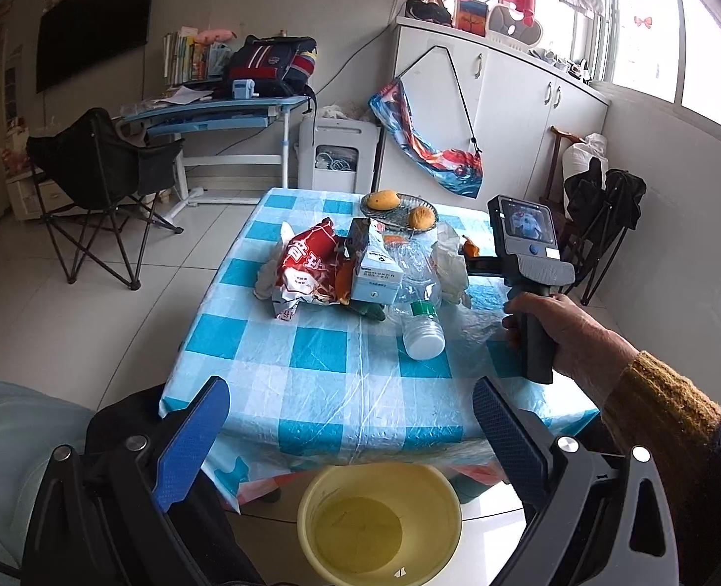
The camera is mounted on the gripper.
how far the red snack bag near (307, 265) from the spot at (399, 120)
roughly 1082 mm
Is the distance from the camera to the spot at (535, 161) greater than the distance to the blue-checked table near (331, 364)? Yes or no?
yes
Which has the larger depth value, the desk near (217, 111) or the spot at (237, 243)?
Looks like the desk near (217, 111).
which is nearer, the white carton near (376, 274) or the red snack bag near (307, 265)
That's the white carton.
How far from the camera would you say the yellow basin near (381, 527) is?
I'd say 474 mm.
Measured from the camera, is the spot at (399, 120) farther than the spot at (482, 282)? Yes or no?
yes
